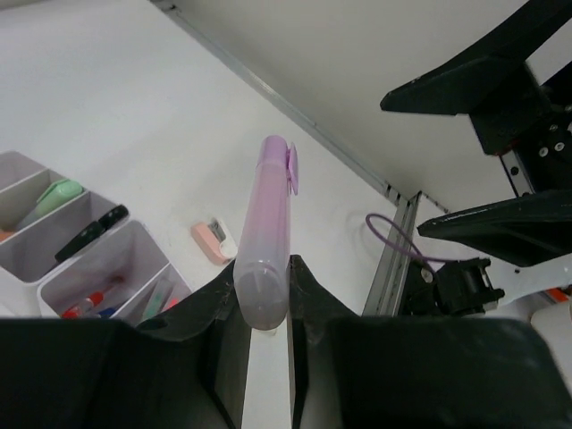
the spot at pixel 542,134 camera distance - 221 mm.
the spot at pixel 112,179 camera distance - 451 mm.
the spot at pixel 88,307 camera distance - 271 mm.
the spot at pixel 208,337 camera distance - 64 mm.
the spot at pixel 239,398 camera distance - 103 mm.
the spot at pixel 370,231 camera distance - 652 mm.
